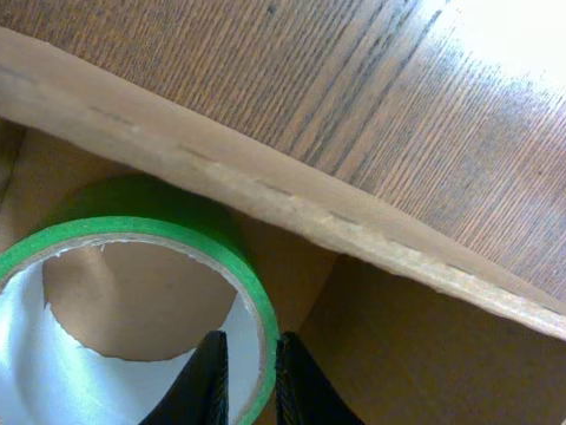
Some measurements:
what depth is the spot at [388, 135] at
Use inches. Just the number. 6.2
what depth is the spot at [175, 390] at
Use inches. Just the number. 2.5
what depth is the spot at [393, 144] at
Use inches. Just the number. 6.2
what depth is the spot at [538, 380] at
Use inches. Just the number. 3.0
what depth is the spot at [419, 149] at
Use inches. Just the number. 6.3
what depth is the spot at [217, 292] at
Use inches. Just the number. 6.3
